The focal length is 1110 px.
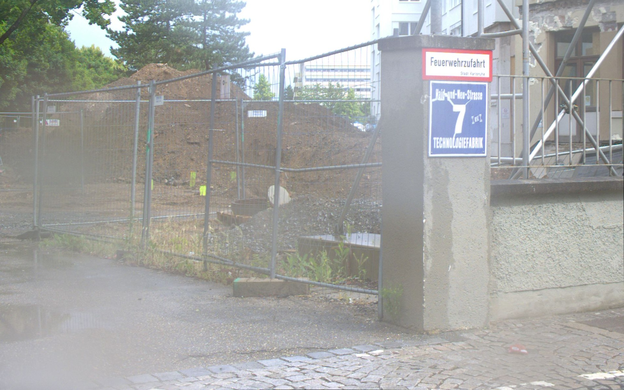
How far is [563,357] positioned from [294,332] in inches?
70.1

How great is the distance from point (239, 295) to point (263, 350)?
246 cm

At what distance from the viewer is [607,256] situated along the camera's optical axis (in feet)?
27.0

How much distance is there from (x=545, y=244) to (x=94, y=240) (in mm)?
7026

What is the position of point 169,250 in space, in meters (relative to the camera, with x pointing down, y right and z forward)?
(0.61, -1.45, 11.54)

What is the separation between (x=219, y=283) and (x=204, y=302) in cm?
109

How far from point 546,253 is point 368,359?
187 centimetres

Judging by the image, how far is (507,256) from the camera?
7.74 m

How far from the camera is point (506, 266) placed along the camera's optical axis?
774 centimetres

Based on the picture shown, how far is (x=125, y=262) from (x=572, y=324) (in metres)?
5.55

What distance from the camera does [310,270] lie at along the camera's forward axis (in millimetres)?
9783

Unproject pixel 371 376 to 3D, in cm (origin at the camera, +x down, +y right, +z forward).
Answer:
(104, 35, 626)

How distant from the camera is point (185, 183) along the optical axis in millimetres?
28185

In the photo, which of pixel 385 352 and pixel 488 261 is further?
pixel 488 261

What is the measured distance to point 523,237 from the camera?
7.79 meters

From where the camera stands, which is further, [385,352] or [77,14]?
[77,14]

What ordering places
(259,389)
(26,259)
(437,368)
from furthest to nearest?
1. (26,259)
2. (437,368)
3. (259,389)

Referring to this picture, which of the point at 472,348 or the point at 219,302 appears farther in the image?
the point at 219,302

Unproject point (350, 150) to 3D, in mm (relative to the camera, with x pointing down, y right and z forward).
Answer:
(-994, 988, 27248)

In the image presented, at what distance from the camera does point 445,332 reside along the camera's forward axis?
739 cm

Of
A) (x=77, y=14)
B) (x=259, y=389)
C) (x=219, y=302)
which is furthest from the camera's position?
(x=77, y=14)

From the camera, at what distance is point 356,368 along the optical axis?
6505 mm

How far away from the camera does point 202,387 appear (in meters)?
6.16
